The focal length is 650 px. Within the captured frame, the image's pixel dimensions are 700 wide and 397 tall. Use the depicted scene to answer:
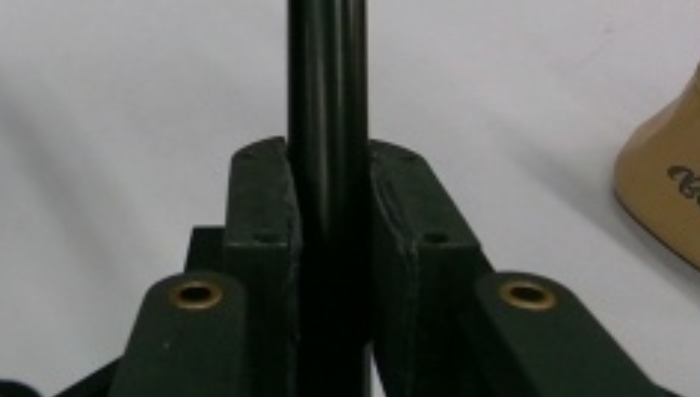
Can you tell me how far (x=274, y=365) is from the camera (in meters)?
0.073

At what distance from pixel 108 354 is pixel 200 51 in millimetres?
166

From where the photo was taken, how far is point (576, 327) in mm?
67

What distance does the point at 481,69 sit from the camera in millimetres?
332

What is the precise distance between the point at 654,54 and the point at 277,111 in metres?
0.211

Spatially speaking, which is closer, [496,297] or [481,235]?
[496,297]

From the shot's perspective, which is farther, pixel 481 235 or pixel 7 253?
pixel 481 235

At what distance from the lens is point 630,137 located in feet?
0.926

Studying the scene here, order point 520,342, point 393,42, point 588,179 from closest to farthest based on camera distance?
1. point 520,342
2. point 588,179
3. point 393,42

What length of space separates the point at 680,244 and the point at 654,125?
45 mm

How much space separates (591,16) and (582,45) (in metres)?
0.034

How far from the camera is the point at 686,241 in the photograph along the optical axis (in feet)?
0.833

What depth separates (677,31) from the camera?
38.0 cm

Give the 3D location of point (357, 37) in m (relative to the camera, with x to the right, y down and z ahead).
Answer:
(0.001, -0.020, 0.080)

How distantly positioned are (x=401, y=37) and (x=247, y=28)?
8.2 centimetres

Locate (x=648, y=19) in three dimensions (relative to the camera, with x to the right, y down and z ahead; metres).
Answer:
(0.170, -0.104, 0.387)

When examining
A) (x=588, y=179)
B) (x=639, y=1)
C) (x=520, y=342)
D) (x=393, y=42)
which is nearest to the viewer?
(x=520, y=342)

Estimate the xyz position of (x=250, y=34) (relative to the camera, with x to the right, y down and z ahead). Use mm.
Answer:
(-52, -86, 327)

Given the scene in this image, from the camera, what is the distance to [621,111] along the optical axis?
1.065ft

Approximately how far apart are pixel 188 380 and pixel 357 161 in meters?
0.037

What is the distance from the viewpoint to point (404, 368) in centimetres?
7.7

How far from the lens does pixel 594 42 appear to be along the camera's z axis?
0.362 meters

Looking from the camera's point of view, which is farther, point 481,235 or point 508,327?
point 481,235
